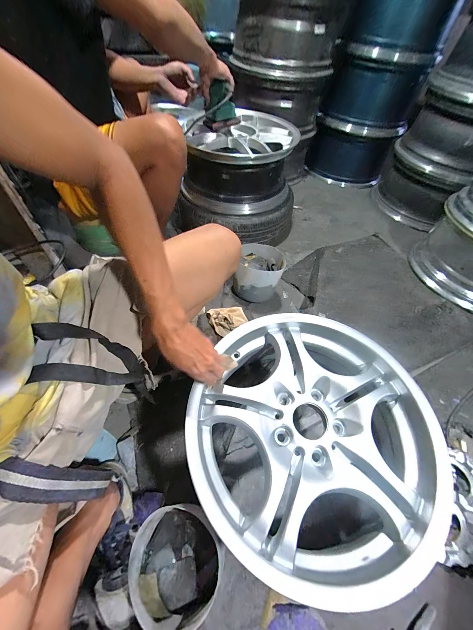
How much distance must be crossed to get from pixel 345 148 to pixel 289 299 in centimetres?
133.5

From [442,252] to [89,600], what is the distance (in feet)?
4.681

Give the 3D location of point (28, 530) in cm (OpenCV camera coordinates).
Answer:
(-24.5, 25.5, 28.8)

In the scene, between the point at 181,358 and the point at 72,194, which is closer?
the point at 181,358

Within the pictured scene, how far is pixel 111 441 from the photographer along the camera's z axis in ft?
1.928

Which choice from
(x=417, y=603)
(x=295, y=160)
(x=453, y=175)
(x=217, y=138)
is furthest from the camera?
(x=295, y=160)

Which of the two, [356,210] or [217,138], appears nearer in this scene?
[217,138]

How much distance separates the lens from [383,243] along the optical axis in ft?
3.724

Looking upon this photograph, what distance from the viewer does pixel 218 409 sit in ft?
1.513

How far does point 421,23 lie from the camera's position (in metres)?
0.734

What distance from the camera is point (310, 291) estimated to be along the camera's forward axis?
35.32 inches

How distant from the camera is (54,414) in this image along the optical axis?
0.306 meters

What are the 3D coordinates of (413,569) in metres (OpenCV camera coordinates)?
(0.252, 0.362, 0.348)

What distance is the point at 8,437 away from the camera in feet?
0.948

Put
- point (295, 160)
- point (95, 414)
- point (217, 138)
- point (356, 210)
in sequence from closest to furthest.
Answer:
point (95, 414), point (217, 138), point (356, 210), point (295, 160)

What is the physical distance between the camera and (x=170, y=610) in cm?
41.5

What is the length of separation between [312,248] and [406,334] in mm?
522

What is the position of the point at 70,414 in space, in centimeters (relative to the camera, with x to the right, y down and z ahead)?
(-21.4, 12.8, 31.6)

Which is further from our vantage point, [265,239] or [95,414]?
[265,239]

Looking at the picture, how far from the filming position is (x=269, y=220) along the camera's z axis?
38.18 inches

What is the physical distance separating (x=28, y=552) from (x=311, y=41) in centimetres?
173.1

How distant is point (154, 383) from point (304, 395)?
314mm

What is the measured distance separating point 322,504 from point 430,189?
4.521 ft
